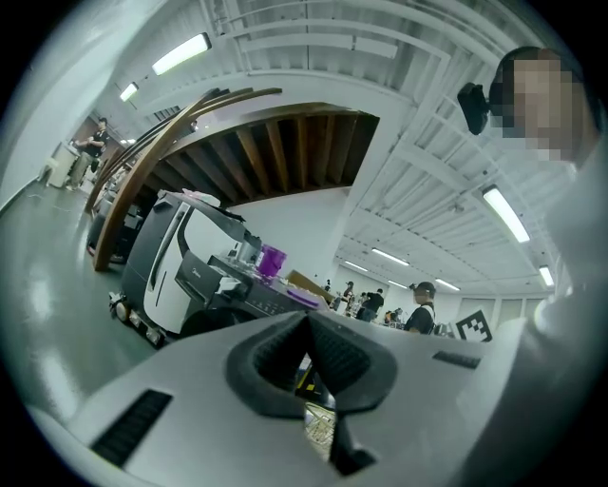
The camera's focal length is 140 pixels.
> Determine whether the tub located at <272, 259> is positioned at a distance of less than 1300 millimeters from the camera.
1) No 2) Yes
2
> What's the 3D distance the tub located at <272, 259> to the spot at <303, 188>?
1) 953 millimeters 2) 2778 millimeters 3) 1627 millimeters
3
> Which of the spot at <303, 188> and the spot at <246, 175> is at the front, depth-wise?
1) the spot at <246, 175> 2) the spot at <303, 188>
1
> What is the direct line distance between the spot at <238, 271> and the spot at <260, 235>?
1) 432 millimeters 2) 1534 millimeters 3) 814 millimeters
2
